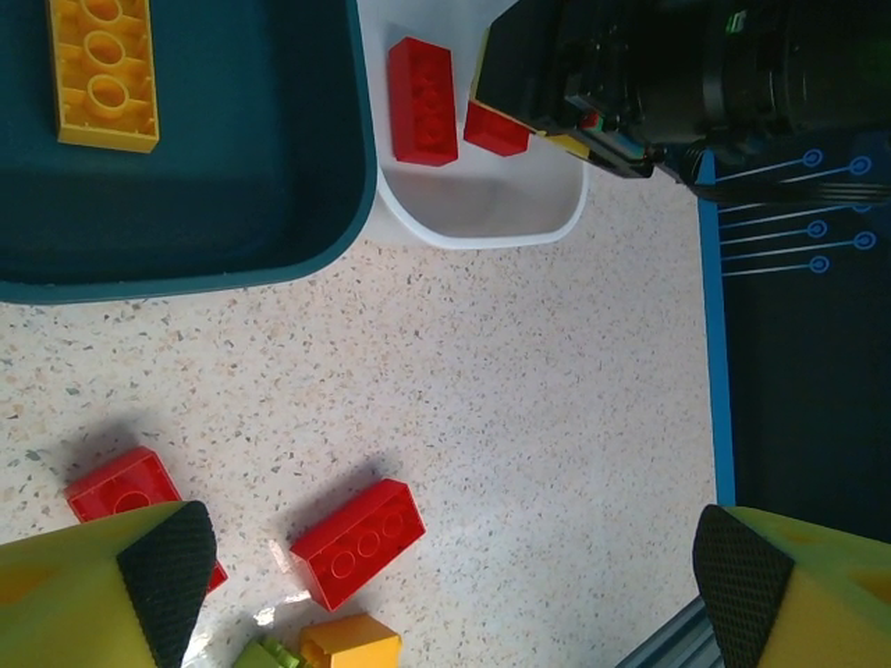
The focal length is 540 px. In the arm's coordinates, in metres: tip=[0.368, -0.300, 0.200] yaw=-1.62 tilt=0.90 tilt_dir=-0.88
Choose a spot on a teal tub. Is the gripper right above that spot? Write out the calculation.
Teal tub: pixel (209, 210)
Where the gripper would land: (157, 438)
Offset right in the image ≈ 0.015 m
Offset up in the image ≈ 0.101 m
Image right, in the arm's axes = (cos(yaw), sin(yaw)) = (cos(-1.62), sin(-1.62)) = (-0.049, -0.999)
Image up, in the arm's axes = (-sin(yaw), cos(yaw)) = (0.999, -0.049)
Move = offset right * image right + offset up * image up = 0.015 * (-0.049, -0.999) + 0.101 * (0.999, -0.049) = (0.100, -0.020) m
New position = tip + move = (0.368, -0.300) + (0.100, -0.020) = (0.468, -0.320) m
Length of the move = sqrt(0.100^2 + (-0.020)^2) = 0.102 m
Lined up (within 0.02 m)? 0.102 >= 0.02, so no
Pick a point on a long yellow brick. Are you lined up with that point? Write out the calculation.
Long yellow brick: pixel (105, 68)
Where the gripper would land: (157, 438)
Offset right in the image ≈ -0.032 m
Offset up in the image ≈ 0.140 m
Image right, in the arm's axes = (cos(yaw), sin(yaw)) = (cos(-1.62), sin(-1.62)) = (-0.049, -0.999)
Image up, in the arm's axes = (-sin(yaw), cos(yaw)) = (0.999, -0.049)
Move = offset right * image right + offset up * image up = -0.032 * (-0.049, -0.999) + 0.140 * (0.999, -0.049) = (0.141, 0.025) m
New position = tip + move = (0.368, -0.300) + (0.141, 0.025) = (0.509, -0.275) m
Length of the move = sqrt(0.141^2 + 0.025^2) = 0.143 m
Lined up (within 0.02 m)? 0.143 >= 0.02, so no
